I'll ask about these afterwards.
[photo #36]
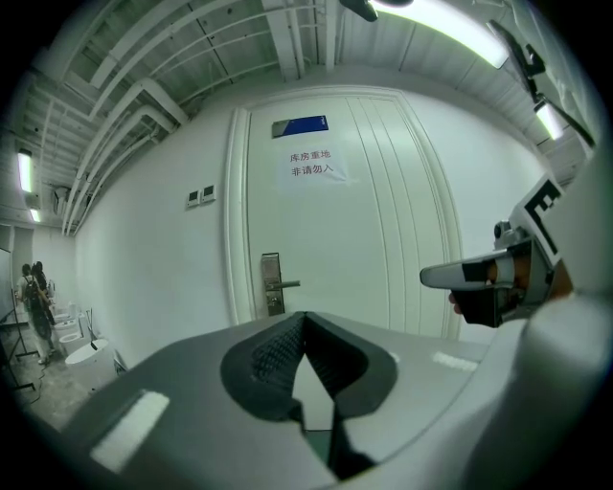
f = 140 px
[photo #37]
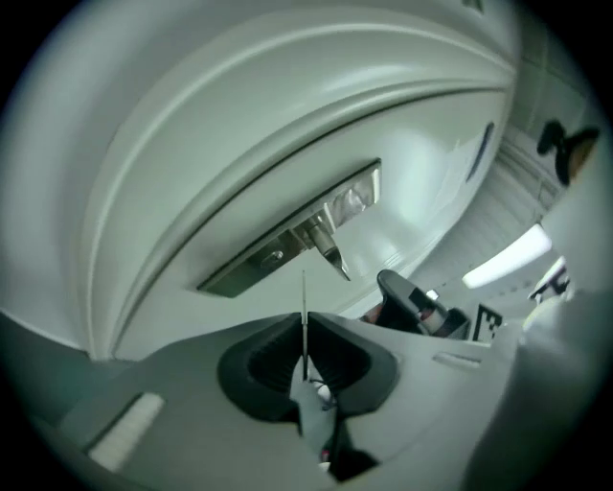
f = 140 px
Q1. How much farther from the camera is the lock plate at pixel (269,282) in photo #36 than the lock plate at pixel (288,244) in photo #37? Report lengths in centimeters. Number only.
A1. 36.3

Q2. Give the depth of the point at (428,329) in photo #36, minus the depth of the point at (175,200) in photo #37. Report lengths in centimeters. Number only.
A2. 38.6

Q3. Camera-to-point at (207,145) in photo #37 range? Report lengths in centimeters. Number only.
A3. 7.9

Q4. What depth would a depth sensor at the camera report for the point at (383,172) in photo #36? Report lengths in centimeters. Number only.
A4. 55.6

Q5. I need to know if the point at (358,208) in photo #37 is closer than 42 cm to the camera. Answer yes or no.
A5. yes

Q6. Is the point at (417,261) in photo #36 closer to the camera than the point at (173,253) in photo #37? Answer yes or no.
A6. no

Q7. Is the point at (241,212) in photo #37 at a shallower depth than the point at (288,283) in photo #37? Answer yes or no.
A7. yes

